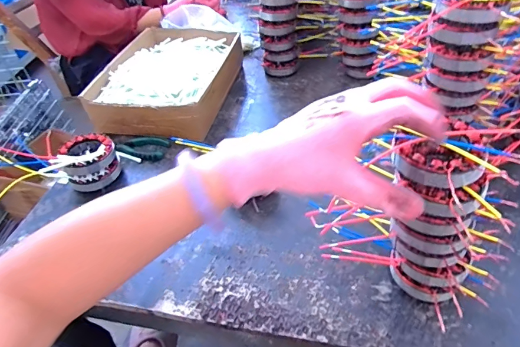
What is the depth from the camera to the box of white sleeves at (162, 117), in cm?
86.7
